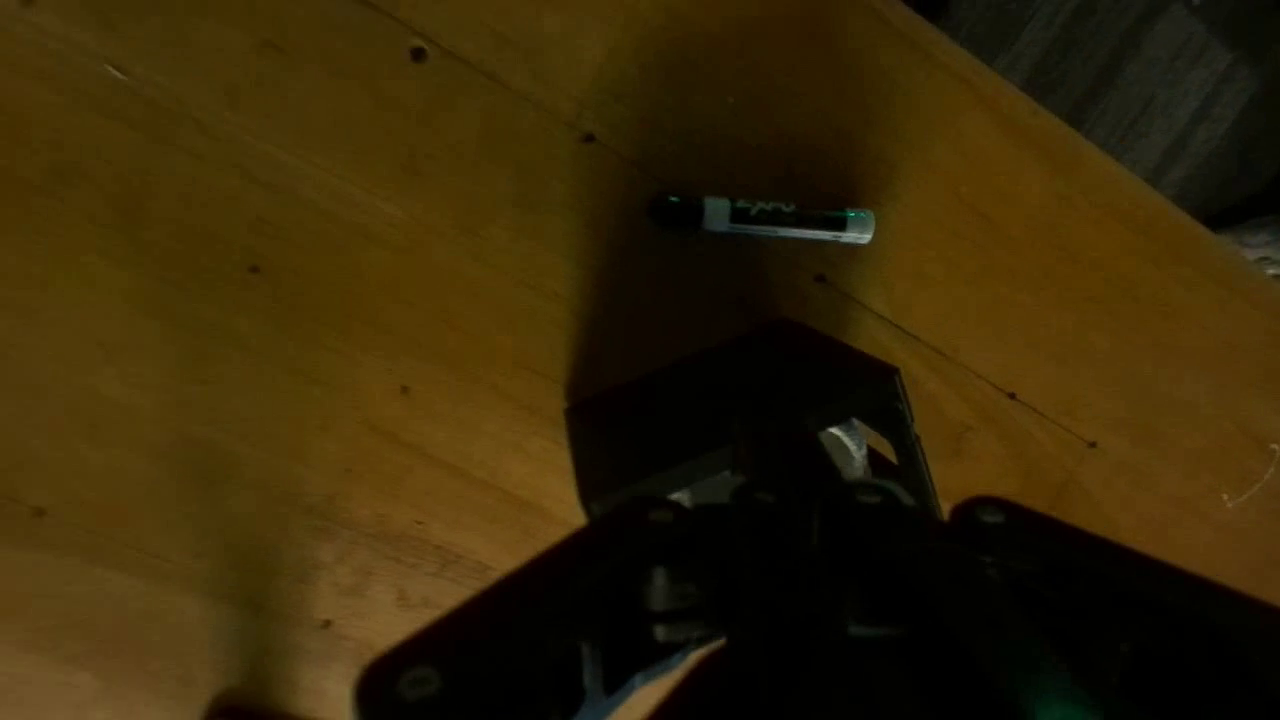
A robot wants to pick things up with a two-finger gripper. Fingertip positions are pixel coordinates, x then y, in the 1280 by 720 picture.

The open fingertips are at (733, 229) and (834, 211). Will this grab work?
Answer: No

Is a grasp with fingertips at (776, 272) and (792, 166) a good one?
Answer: Yes

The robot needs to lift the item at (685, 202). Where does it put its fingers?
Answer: [[753, 254], [760, 182]]

